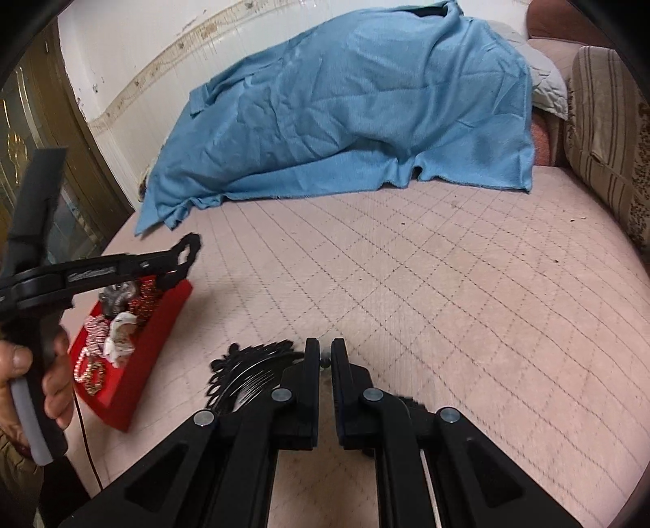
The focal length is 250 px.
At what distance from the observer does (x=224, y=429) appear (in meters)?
0.06

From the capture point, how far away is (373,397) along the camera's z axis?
7.2 cm

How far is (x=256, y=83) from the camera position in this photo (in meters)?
0.47

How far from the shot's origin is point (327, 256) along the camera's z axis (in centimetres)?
30.5

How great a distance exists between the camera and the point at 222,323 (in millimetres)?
275

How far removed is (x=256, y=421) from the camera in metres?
0.06

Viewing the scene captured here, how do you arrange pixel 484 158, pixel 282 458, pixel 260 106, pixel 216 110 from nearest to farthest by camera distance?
pixel 282 458, pixel 484 158, pixel 260 106, pixel 216 110

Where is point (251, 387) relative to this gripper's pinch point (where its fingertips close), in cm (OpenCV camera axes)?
(-5.6, 4.9, 5.3)

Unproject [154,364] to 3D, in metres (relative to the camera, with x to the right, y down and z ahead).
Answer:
(-0.212, 0.107, 0.255)

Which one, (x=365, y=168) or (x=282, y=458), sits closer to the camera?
(x=282, y=458)

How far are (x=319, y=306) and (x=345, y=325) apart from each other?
0.125 feet

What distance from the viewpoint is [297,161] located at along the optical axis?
44.9 cm

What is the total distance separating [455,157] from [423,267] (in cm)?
26.8

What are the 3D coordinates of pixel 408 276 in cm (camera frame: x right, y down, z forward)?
(9.2, -0.4, 25.2)

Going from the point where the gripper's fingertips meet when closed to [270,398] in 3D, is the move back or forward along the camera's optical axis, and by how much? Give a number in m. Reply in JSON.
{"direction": "back", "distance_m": 0.056}

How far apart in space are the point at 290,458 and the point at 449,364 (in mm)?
149

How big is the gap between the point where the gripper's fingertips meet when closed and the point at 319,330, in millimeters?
111

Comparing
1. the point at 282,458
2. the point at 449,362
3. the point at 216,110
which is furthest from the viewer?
the point at 216,110

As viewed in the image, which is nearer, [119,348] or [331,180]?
[119,348]

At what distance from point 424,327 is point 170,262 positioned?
229 mm

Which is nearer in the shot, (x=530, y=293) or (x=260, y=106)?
(x=530, y=293)

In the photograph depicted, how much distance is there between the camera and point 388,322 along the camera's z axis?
0.22 m

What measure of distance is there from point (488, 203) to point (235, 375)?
0.38 m

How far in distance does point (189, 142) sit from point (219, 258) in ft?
1.42

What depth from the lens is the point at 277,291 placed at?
0.946ft

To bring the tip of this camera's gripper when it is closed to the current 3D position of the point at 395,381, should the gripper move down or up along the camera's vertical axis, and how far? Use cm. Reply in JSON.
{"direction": "down", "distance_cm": 4.5}

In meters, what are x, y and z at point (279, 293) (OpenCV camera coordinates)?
(-0.048, 0.014, 0.286)
